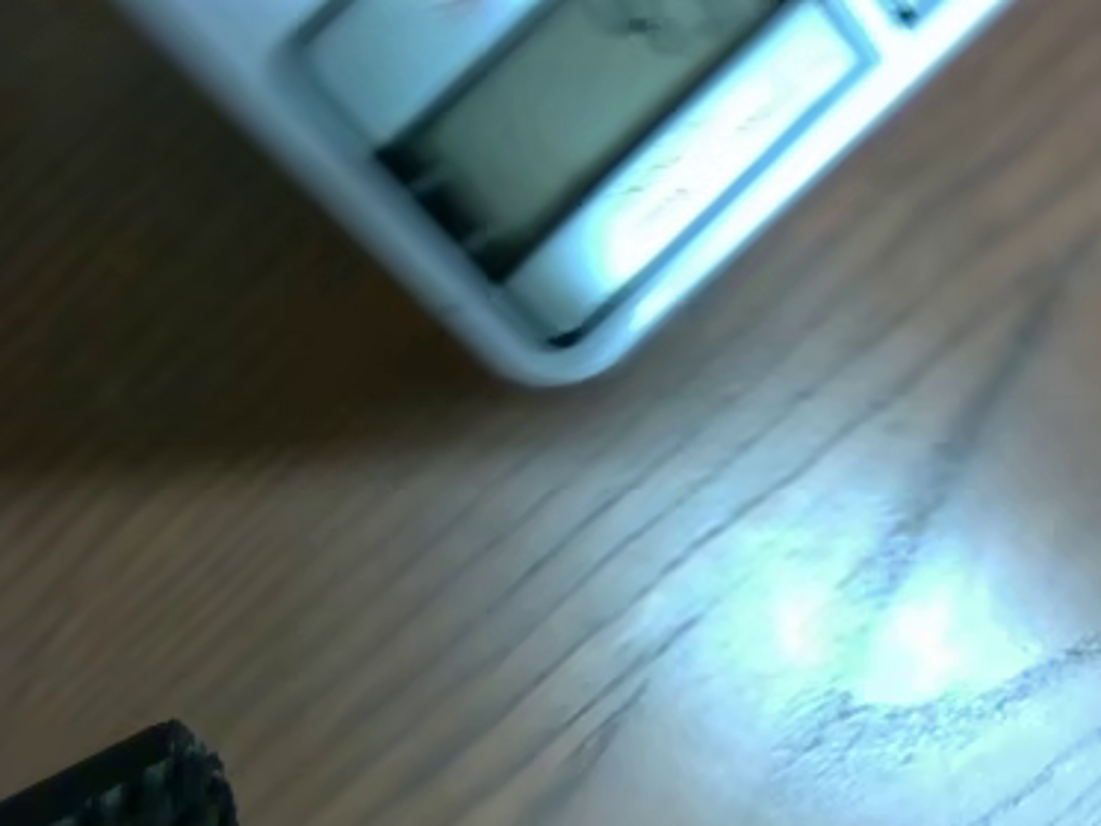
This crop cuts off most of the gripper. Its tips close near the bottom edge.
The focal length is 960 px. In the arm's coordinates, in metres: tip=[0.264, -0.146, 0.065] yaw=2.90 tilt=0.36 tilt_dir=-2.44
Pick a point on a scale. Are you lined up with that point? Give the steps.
Scale: at (553, 98)
Where the gripper would land: (581, 571)
Offset right in the image: about -0.005 m
Offset up in the image: about 0.076 m
Image right, in the arm's axes = (cos(yaw), sin(yaw)) = (cos(2.90), sin(2.90)) = (-0.971, 0.239)
Image up, in the arm's axes = (-sin(yaw), cos(yaw)) = (-0.239, -0.971)
Move = offset right * image right + offset up * image up = -0.005 * (-0.971, 0.239) + 0.076 * (-0.239, -0.971) = (-0.013, -0.075) m
Goal = tip + move = (0.264, -0.146) + (-0.013, -0.075) = (0.251, -0.221) m
Length of the move = sqrt((-0.013)^2 + (-0.075)^2) = 0.076 m
Lined up (within 0.02 m)? 0.076 >= 0.02, so no
